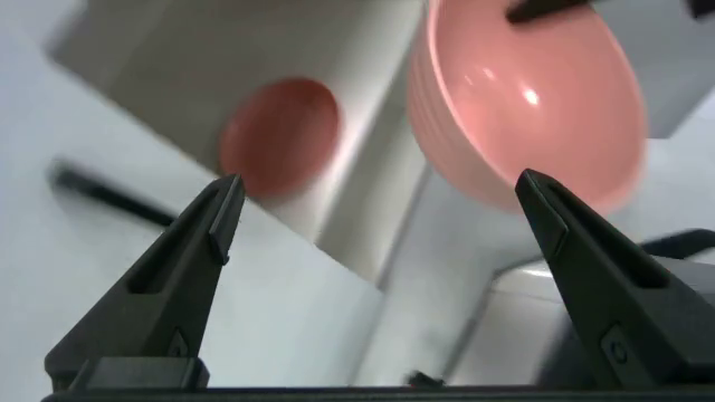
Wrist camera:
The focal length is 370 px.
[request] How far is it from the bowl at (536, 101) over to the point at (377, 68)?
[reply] About 11.9 inches
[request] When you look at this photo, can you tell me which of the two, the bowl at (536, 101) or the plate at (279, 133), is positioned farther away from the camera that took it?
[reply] The plate
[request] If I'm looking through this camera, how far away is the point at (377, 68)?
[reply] About 20.5 inches
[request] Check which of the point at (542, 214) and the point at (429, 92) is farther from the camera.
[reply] The point at (429, 92)
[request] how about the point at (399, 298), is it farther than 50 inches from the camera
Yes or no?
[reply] No
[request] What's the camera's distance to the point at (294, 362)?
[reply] About 16.7 inches
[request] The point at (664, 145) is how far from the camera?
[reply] About 29.5 inches
